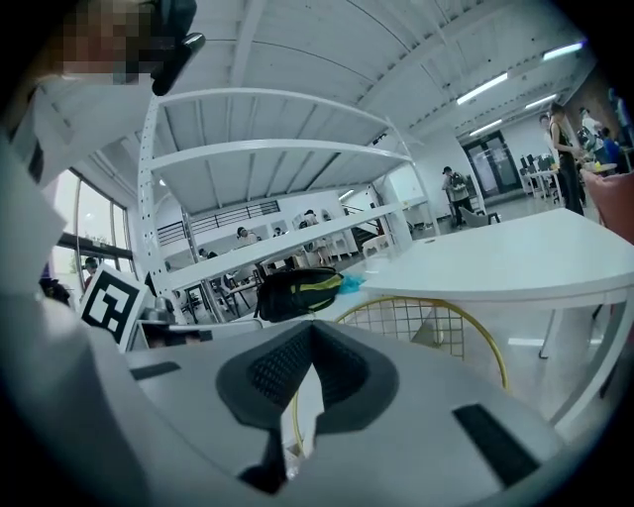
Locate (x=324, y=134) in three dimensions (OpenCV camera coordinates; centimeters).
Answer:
(7.8, -105.2, 115.4)

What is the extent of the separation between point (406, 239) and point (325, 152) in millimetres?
1507

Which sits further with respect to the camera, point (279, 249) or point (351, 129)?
point (351, 129)

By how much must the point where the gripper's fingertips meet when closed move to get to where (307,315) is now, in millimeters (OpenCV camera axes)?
(-32, 257, 570)

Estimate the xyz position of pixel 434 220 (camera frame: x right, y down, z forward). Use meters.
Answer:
(1.209, -0.305, 1.278)

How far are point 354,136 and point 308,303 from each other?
162.1 centimetres

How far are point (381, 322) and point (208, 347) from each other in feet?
1.595

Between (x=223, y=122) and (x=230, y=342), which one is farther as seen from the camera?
(x=223, y=122)

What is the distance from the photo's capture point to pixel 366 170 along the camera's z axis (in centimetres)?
126.0

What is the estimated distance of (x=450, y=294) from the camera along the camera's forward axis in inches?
10.42

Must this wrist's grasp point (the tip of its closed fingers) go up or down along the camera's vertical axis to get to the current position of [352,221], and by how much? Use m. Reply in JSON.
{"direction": "up", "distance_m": 0.190}

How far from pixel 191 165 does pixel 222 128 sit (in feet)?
1.737

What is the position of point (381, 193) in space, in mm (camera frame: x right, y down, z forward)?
(820, -704, 1704)

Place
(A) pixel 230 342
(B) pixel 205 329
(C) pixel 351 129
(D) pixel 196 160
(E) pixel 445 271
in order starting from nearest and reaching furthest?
(A) pixel 230 342
(B) pixel 205 329
(E) pixel 445 271
(D) pixel 196 160
(C) pixel 351 129

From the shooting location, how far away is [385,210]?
2.756 ft

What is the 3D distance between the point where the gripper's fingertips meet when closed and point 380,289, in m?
0.405

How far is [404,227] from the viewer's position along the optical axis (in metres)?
1.712

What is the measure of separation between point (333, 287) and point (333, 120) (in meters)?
1.284

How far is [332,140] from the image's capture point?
1283mm

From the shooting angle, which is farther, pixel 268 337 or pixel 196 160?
pixel 196 160

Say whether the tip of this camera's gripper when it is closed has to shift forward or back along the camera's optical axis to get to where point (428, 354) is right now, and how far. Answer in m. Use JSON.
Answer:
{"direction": "back", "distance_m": 0.055}

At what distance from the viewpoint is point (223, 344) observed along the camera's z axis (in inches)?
2.53

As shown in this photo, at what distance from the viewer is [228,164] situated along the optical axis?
22.65 inches

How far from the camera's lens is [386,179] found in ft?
5.345

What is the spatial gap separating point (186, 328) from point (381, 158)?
141.9 cm

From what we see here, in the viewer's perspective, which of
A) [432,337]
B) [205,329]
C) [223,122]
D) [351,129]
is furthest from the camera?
[351,129]

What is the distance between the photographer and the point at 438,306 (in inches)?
12.46
